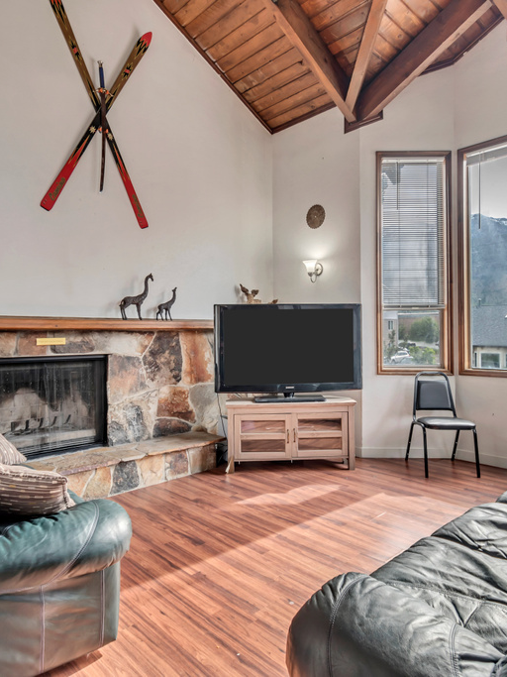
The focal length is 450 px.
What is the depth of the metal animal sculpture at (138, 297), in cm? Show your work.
Edge pixels: (151, 273), (138, 318)
True size ≈ 36.7 cm
Size in pixels = √((151 − 138)² + (318 − 273)²) = 47 px
Distance from the camera = focal length × true size / size in pixels = 450 × 36.7 / 47 = 351.4 cm
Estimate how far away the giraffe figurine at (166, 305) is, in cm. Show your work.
Edge pixels: (175, 286), (168, 320)
True size ≈ 28.3 cm
Size in pixels = √((175 − 168)² + (320 − 286)²) = 35 px
Distance from the camera = focal length × true size / size in pixels = 450 × 28.3 / 35 = 363.9 cm
